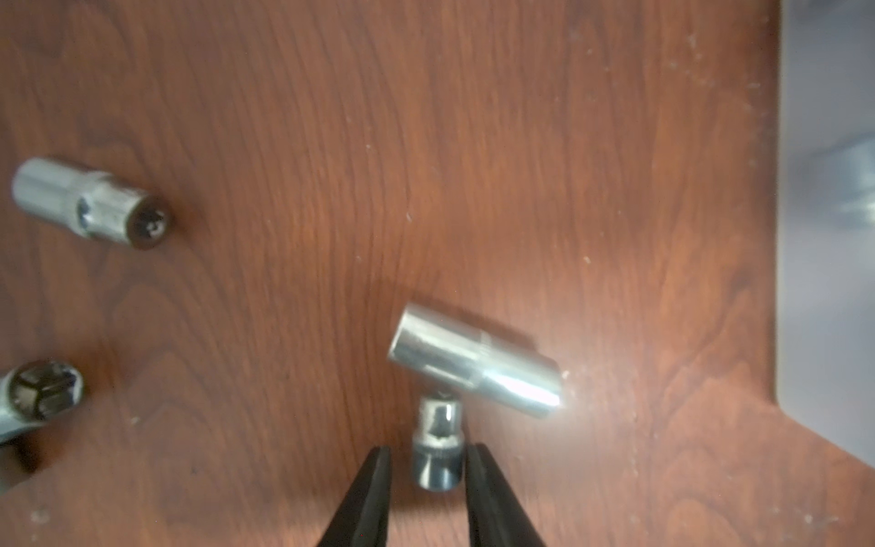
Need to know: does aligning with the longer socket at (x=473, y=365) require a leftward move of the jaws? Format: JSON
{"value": false}
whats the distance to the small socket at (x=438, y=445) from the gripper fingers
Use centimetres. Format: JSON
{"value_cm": 0.5}
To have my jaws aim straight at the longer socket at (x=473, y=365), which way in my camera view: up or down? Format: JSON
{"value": "up"}
